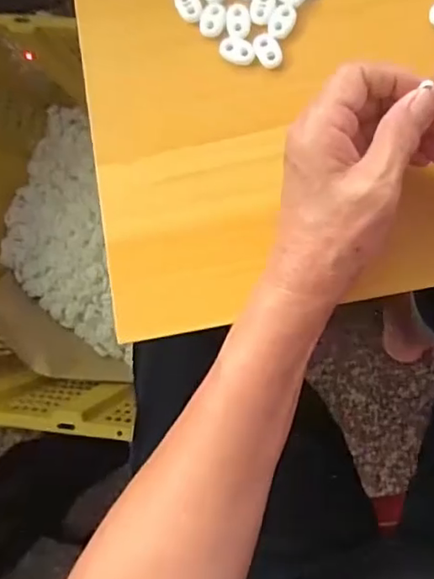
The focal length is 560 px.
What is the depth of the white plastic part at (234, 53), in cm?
35.4
